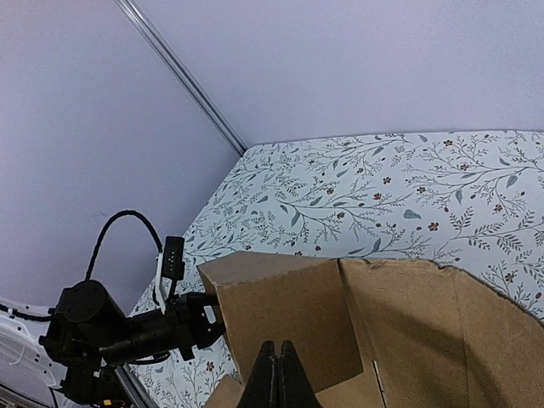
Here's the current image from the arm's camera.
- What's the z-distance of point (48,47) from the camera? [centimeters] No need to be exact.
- 50 centimeters.
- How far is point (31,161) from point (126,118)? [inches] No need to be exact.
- 11 inches.
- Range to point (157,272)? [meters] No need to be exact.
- 0.32 meters.
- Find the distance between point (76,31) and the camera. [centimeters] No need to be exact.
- 54 centimeters.
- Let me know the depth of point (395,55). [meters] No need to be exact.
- 0.44 meters.
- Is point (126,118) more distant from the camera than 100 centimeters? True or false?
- False.
